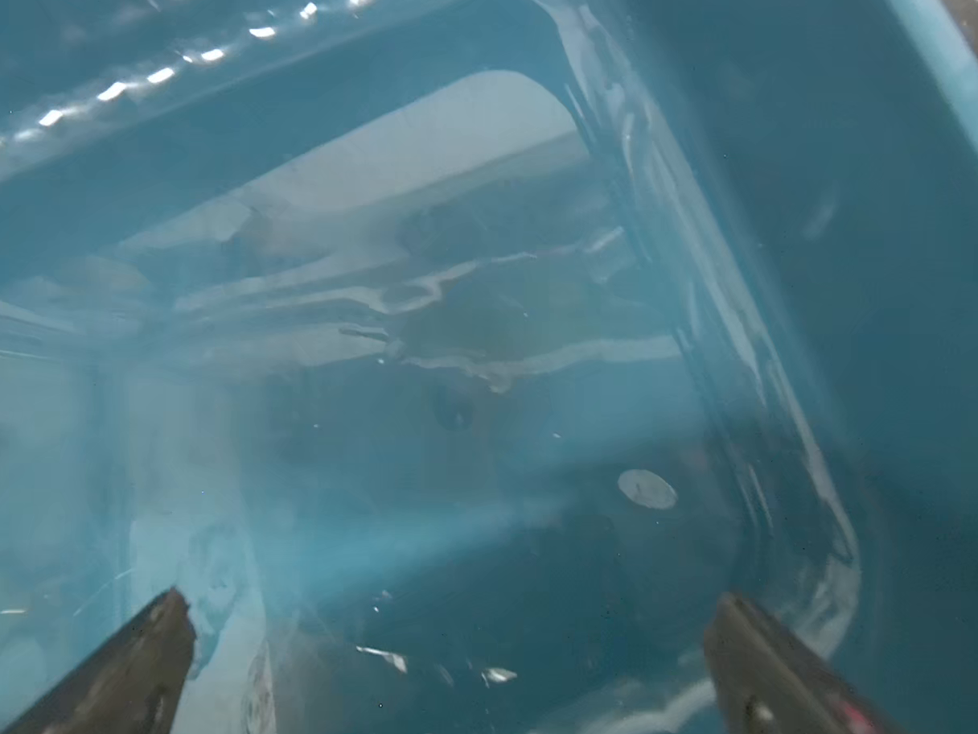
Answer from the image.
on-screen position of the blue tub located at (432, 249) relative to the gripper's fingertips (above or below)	above
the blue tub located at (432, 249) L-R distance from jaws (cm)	0.7 left
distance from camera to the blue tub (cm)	16.1
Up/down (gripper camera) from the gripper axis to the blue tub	up
